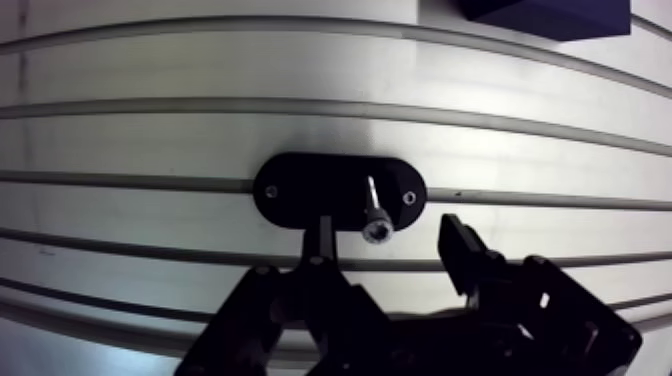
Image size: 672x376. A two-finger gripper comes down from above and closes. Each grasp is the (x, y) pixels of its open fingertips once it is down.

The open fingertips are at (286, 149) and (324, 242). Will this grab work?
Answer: No

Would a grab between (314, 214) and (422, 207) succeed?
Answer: Yes

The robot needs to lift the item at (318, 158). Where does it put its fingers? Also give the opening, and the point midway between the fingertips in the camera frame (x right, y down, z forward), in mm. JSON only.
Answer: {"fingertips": [[337, 249], [377, 152]], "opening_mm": 60, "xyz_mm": [20, 6, 212]}

